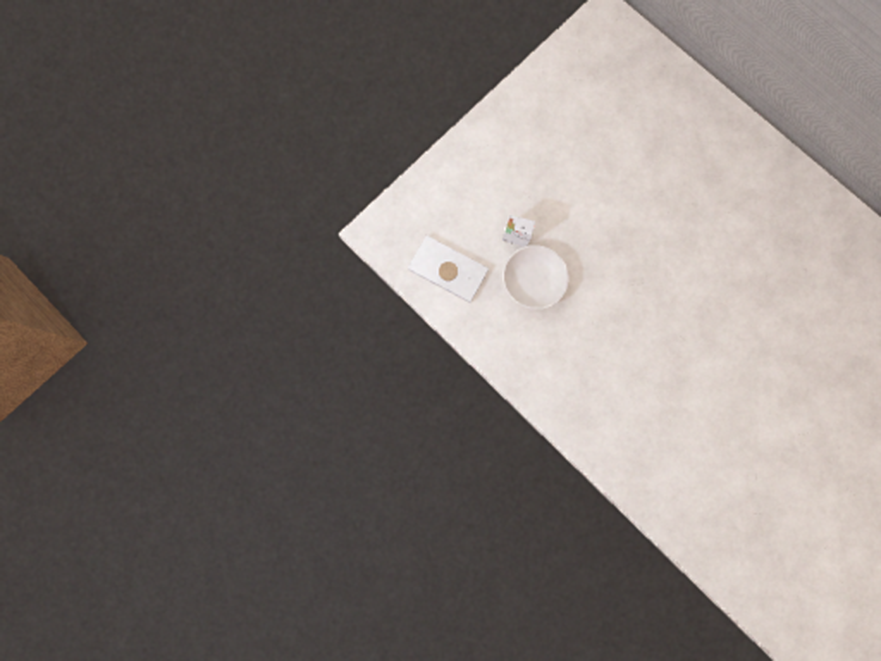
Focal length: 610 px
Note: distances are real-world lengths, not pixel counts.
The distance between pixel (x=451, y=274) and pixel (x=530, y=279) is 6 inches.
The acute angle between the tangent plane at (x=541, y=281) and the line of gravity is 89°.
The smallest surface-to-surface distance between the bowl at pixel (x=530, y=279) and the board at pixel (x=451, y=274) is 1 inch.
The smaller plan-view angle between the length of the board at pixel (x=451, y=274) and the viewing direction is 64°.
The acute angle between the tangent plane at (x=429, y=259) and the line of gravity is 89°.
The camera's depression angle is 80°.
